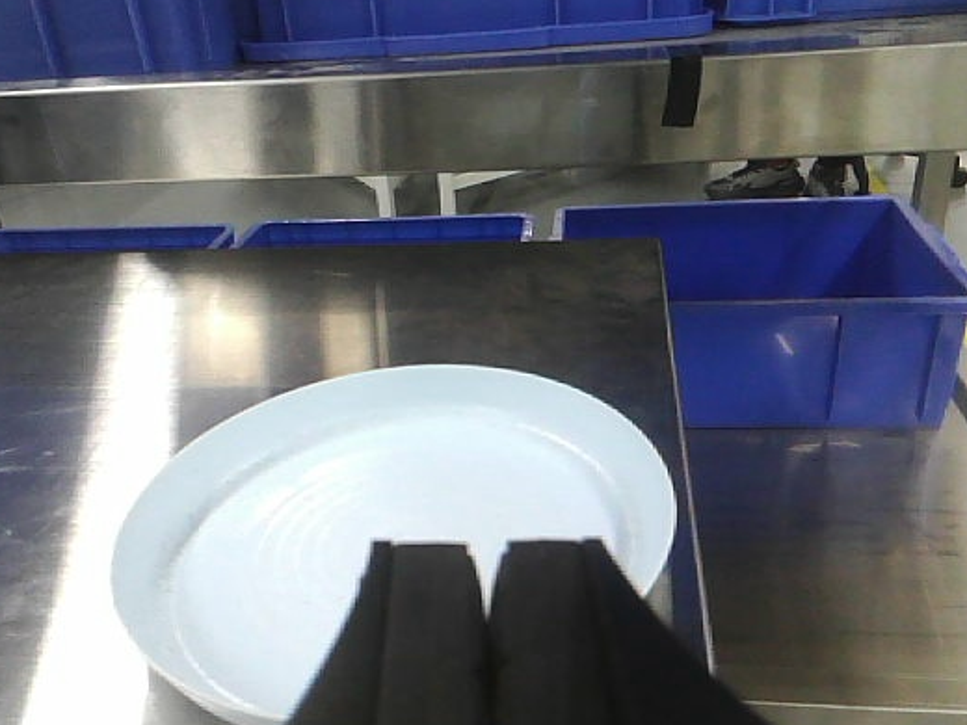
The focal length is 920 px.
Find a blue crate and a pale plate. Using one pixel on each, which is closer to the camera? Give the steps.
Blue crate: pixel (822, 311), depth ≈ 101.1 cm
Pale plate: pixel (244, 543), depth ≈ 32.5 cm
Depths: 32.5 < 101.1
Closer to the camera: pale plate
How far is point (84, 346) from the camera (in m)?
0.49
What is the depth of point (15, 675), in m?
0.28
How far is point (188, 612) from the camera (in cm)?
29.6
